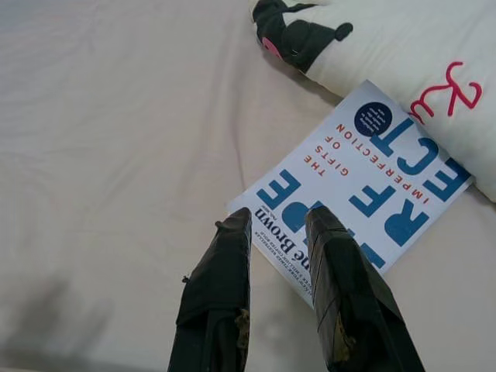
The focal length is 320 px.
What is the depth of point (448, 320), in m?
0.255
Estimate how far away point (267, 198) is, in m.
0.314
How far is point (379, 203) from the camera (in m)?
0.298
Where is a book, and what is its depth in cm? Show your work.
Location: (369, 164)
Endpoints: (302, 143), (402, 253)
Size in the image = √((402 − 302)² + (253 − 143)²) = 149 px
True size ≈ 14.0 cm
Depth = focal length × true size ÷ size in the image = 320 × 14.0 ÷ 149 = 30.1 cm
